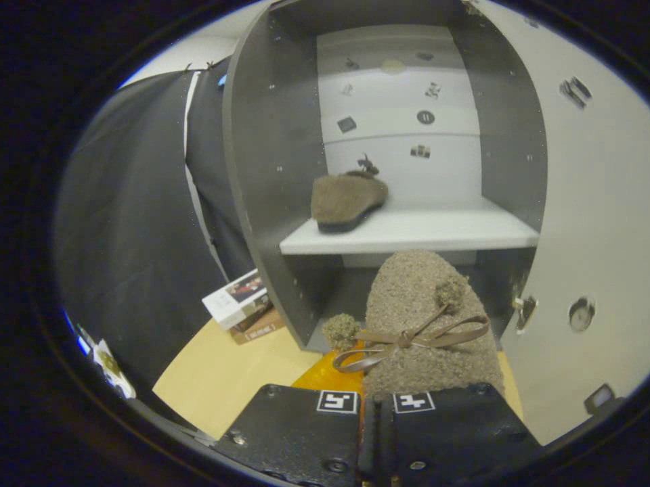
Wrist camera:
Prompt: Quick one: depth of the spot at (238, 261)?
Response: It's roughly 37.3 inches from the lens.

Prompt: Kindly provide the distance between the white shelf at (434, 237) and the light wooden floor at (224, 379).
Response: ~22.5 inches

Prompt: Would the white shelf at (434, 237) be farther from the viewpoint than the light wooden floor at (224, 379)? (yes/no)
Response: No.

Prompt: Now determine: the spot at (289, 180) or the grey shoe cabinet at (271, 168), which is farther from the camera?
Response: That's the spot at (289, 180).

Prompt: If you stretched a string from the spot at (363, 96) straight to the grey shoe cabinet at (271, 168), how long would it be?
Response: roughly 12.0 inches

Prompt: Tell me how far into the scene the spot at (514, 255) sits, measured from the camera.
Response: Roughly 9.1 inches from the viewpoint.

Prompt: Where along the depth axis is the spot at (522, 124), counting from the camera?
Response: The camera is 6.3 inches from the spot at (522, 124).

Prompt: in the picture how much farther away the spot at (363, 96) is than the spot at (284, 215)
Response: Around 2.5 inches, I think.

